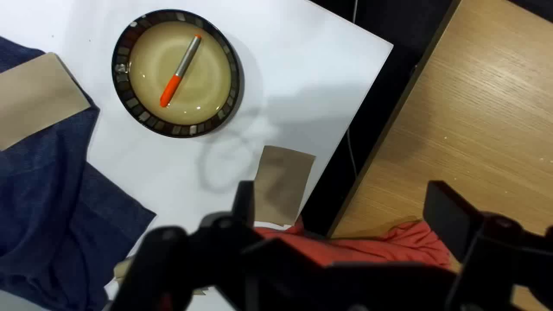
Prompt: Checking: how far is the spot at (71,153) from my camera right now? Measure in centimetres.
Response: 58.4 cm

Prompt: Camera-to-marker @ (180,71) range? Measure in centimetres.
Response: 53.5 cm

Prompt: Let me know the depth of the spot at (11,232). Measure in centimetres.
Response: 57.3 cm

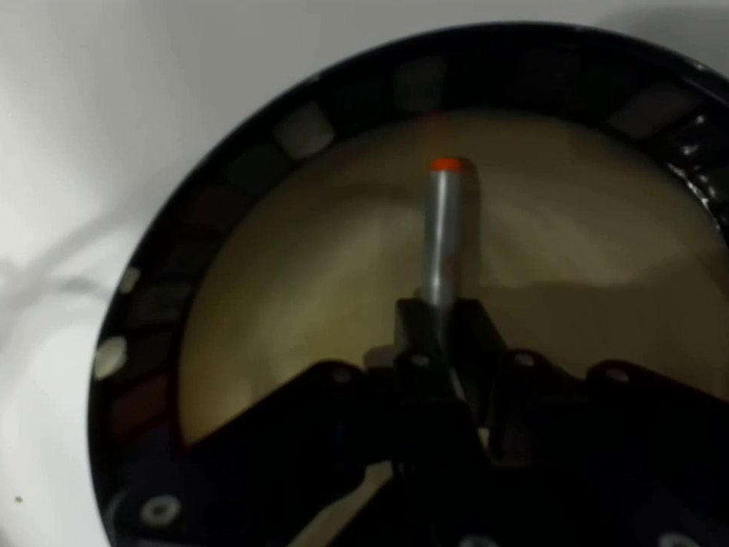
Prompt: Checking: how far is the spot at (161,109) from my camera right now? Measure in centimetres.
Response: 16.8 cm

Prompt: Camera-to-spot at (360,43) range? Measure in centimetres.
Response: 16.9 cm

Prompt: Let me know the depth of the marker @ (443,229). Measure in centimetres.
Response: 16.3 cm

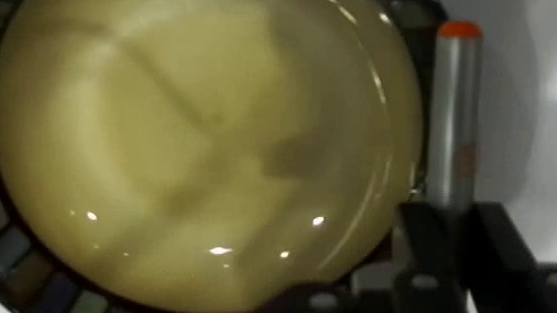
Prompt: Checking: how far is the marker @ (455,111) from my camera right now? Measure in centimetres.
Response: 15.7 cm

Prompt: Camera-to-brown bowl @ (144,122) range? Measure in centimetres.
Response: 30.7 cm

Prompt: Let me know the depth of the spot at (16,25). Measure in centimetres.
Response: 26.6 cm

